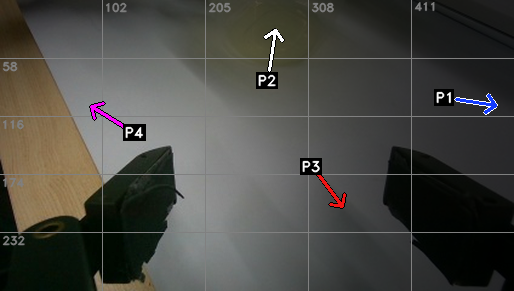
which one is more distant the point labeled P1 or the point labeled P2 the point labeled P2
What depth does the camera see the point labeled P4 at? 0.169 m
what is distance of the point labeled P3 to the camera 0.128 m
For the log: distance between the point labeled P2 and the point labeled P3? 0.137 m
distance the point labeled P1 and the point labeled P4 0.246 m
